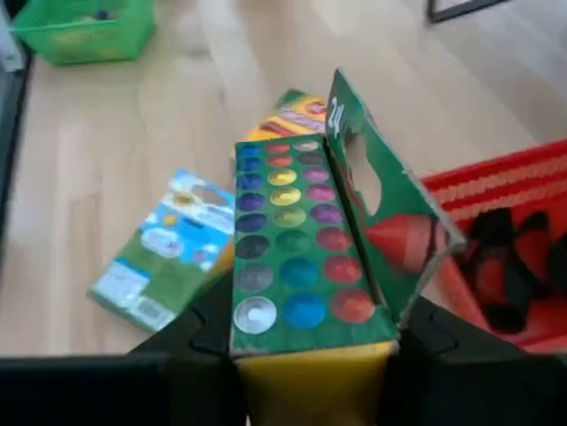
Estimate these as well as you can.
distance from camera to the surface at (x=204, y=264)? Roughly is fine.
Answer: ~11 inches
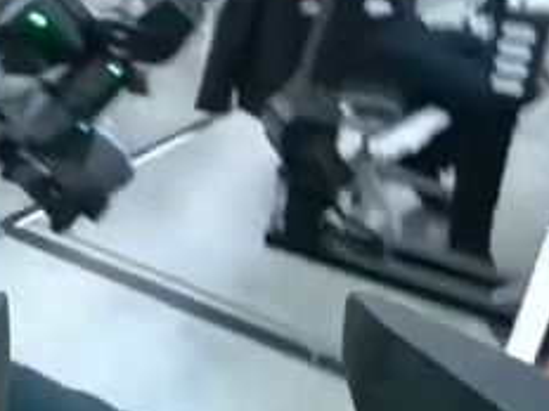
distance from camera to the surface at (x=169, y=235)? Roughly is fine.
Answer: ~101 inches
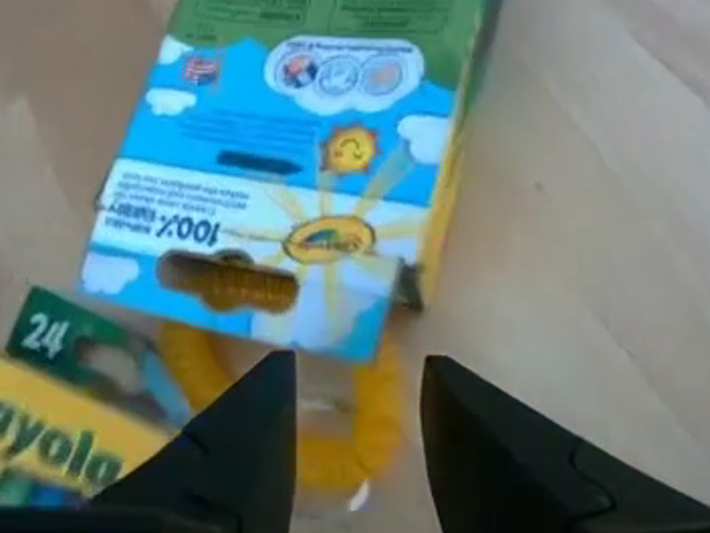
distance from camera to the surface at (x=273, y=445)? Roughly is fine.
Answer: ~3 inches
